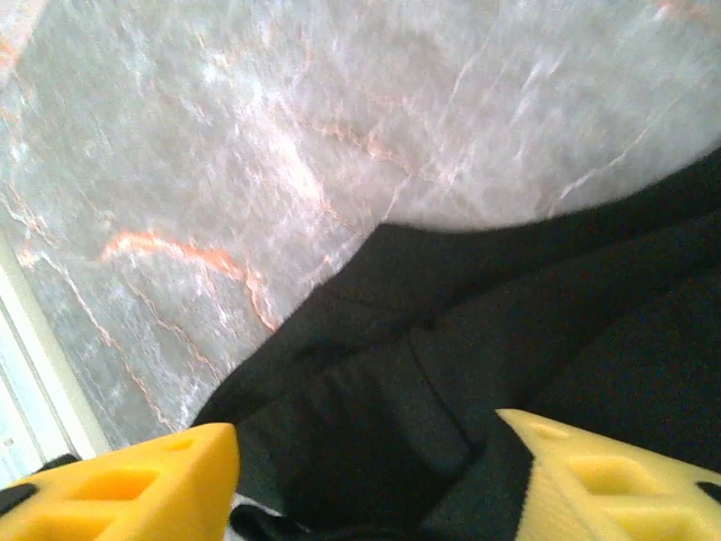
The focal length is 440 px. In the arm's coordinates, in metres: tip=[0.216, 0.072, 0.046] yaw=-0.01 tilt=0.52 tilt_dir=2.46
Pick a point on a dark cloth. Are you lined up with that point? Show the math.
Dark cloth: at (579, 320)
Going straight down, the gripper lands at: (398, 395)
Offset right in the image: about 0.042 m
Offset up in the image: about 0.023 m
Image right, in the arm's axes = (cos(yaw), sin(yaw)) = (cos(-0.01), sin(-0.01)) = (1.000, -0.010)
Image up, in the arm's axes = (-sin(yaw), cos(yaw)) = (0.010, 1.000)
Move = offset right * image right + offset up * image up = 0.042 * (1.000, -0.010) + 0.023 * (0.010, 1.000) = (0.042, 0.023) m
Target = tip + move = (0.216, 0.072) + (0.042, 0.023) = (0.258, 0.095) m
Length of the move = sqrt(0.042^2 + 0.023^2) = 0.048 m
Lined up (within 0.02 m)? 0.048 >= 0.02, so no
